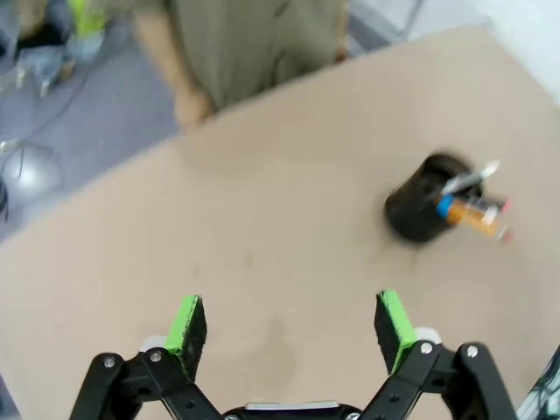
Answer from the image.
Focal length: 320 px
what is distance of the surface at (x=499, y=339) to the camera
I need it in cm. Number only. 32.5
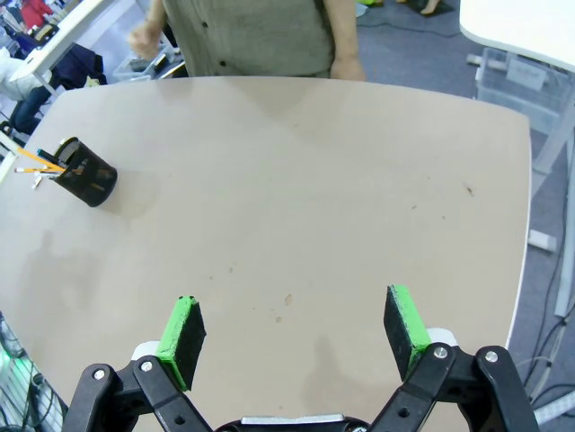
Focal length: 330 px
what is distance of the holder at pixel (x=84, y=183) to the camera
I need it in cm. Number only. 45.1
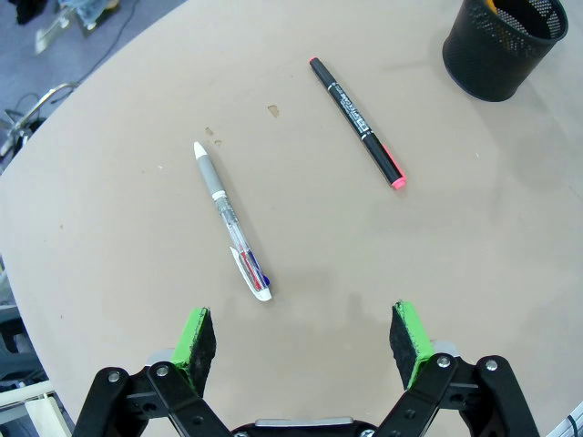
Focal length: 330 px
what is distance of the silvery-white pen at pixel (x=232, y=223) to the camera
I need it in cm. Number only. 25.3
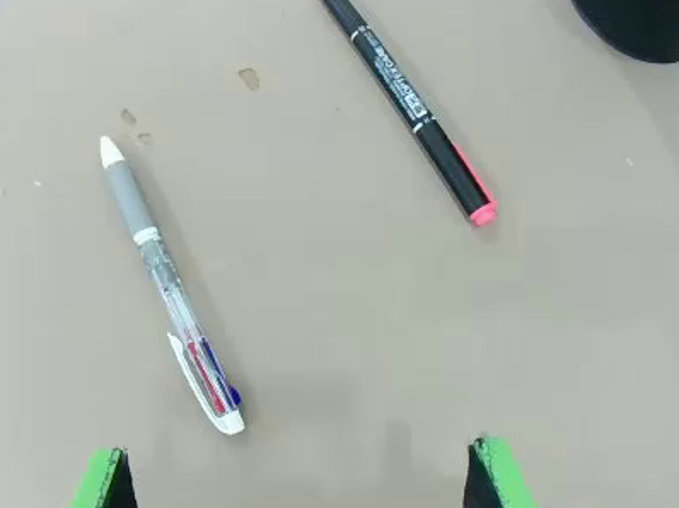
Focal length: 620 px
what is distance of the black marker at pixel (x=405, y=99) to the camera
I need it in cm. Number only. 25.6
